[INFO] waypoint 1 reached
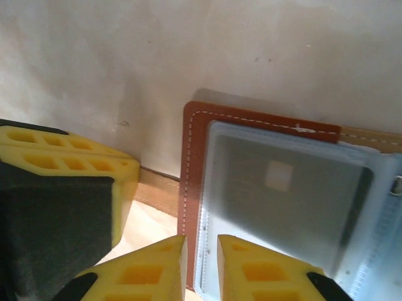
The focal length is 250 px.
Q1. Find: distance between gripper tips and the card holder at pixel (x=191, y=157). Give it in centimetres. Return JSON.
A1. {"value_cm": 3.8}

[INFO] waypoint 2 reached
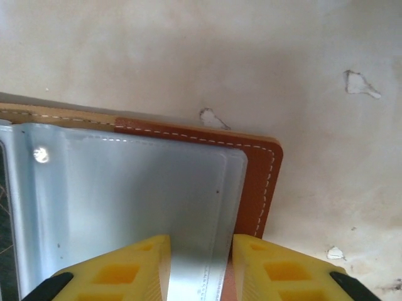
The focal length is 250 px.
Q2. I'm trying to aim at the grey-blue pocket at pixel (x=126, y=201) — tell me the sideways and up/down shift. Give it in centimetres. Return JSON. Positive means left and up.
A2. {"left_cm": 2.7, "up_cm": 1.9}

